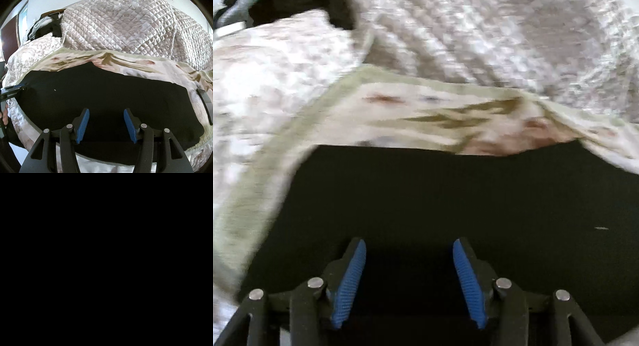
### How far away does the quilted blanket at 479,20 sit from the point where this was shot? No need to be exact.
16 inches

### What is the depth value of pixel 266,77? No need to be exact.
7 inches

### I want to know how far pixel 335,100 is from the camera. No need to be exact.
11 inches

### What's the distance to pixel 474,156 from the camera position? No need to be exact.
8 inches

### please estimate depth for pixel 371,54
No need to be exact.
17 inches

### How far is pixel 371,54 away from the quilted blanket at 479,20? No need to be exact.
11 inches

